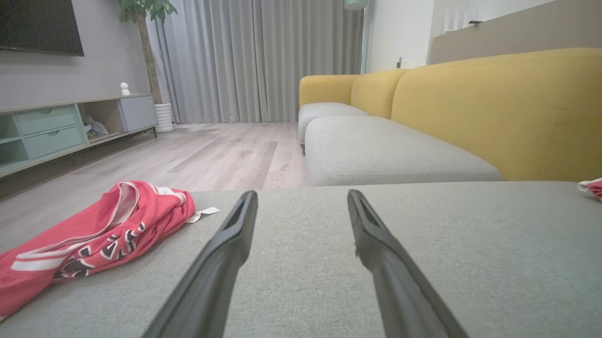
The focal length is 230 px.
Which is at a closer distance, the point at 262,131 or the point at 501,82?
the point at 501,82

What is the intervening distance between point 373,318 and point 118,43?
3.54 m

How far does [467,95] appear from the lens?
2.900 feet

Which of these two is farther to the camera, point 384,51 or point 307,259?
point 384,51

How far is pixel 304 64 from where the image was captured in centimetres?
342.8

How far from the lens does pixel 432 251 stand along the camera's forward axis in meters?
0.27

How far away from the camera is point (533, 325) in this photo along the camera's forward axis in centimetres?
18.7

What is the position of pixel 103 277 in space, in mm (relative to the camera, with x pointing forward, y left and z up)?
(257, 230, -114)

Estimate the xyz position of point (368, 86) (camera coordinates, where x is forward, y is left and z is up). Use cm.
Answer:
(210.8, -61.8, 86.3)

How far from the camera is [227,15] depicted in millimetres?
3162

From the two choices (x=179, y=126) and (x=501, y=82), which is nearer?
(x=501, y=82)

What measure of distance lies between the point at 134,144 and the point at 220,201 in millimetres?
2624

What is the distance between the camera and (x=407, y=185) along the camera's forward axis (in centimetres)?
46.3

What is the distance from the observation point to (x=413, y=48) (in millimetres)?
1897

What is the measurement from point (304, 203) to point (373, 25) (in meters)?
3.30

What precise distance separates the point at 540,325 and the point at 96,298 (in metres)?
0.43

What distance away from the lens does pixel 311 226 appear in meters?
0.33

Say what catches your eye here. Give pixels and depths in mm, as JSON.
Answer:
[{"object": "yellow backrest", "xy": [494, 108], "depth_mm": 757}]
